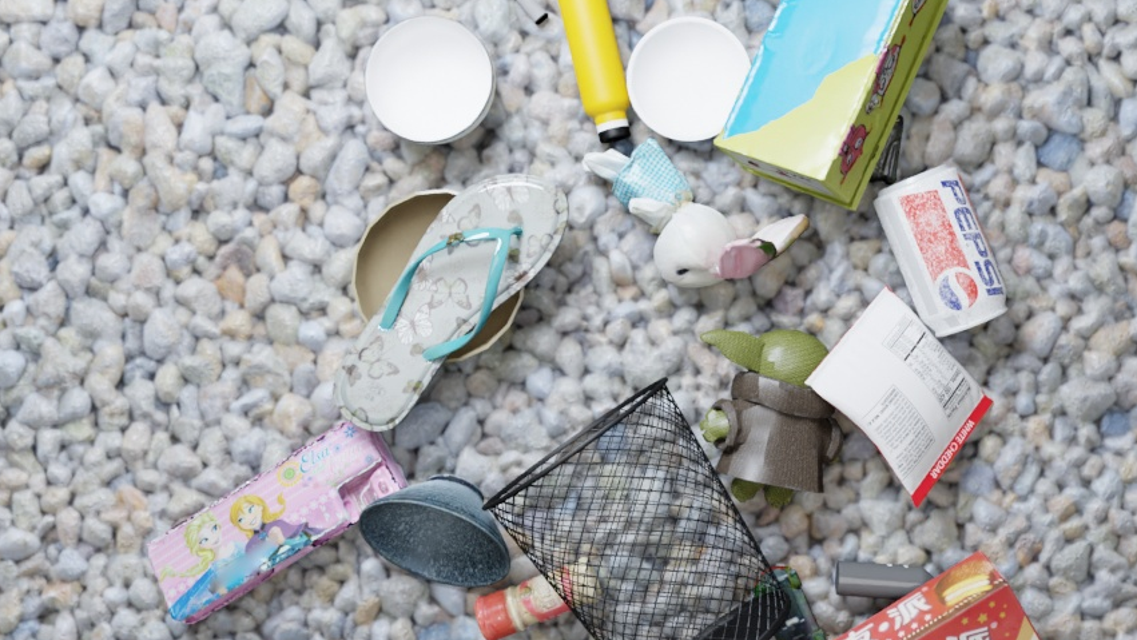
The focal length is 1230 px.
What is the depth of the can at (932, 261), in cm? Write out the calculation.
Edges: (912, 175), (972, 327)
Actual size ≈ 14.2 cm
Size in pixels = √((972 - 912)² + (327 - 175)²) = 163 px
Distance from the camera = focal length × actual size / size in pixels = 1230 × 14.2 / 163 = 107.2 cm
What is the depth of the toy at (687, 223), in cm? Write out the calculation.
Edges: (583, 159), (777, 256)
Actual size ≈ 19.0 cm
Size in pixels = √((777 - 583)² + (256 - 159)²) = 217 px
Distance from the camera = focal length × actual size / size in pixels = 1230 × 19.0 / 217 = 107.7 cm
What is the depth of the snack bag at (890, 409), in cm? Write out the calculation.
Edges: (845, 331), (956, 454)
Actual size ≈ 14.3 cm
Size in pixels = √((956 - 845)² + (454 - 331)²) = 166 px
Distance from the camera = focal length × actual size / size in pixels = 1230 × 14.3 / 166 = 106.0 cm
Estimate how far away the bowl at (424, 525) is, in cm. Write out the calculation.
Edges: (359, 529), (500, 529)
Actual size ≈ 12.3 cm
Size in pixels = 500 - 359 = 141 px
Distance from the camera = focal length × actual size / size in pixels = 1230 × 12.3 / 141 = 107.3 cm
